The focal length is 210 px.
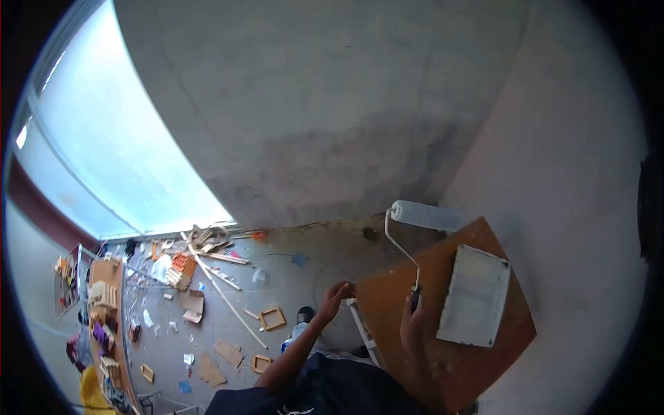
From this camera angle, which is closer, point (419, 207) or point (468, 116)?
point (419, 207)

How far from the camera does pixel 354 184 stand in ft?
4.468

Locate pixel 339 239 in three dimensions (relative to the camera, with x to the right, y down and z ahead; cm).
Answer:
(6.9, 23.9, 165.4)

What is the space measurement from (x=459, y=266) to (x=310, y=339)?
553mm

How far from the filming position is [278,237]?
65.02 inches

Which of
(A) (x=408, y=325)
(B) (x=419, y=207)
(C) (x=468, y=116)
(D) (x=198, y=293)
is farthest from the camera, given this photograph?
(D) (x=198, y=293)

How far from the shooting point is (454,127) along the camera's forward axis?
97.6 centimetres

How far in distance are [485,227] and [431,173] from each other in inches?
25.95

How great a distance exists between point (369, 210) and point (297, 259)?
676 millimetres

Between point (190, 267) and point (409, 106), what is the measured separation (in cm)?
192.6

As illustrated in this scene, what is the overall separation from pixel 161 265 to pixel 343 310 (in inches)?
65.66

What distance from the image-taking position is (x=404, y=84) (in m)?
0.781

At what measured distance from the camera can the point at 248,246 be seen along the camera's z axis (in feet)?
5.214

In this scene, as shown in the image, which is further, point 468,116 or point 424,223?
point 468,116

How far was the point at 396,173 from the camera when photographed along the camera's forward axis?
1.339m

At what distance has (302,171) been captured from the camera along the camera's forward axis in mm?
1173

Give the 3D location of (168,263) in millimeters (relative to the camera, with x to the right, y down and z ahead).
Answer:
(-1443, 485, 1423)

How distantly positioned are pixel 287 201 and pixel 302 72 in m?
0.854

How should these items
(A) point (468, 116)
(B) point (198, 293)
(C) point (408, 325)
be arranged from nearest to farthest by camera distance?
1. (C) point (408, 325)
2. (A) point (468, 116)
3. (B) point (198, 293)

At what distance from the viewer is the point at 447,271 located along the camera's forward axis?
25.89 inches

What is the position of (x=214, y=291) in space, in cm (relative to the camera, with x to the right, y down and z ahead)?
(-92.9, 65.8, 141.6)

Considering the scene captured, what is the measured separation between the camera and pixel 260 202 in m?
1.372

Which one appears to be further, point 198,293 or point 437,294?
point 198,293
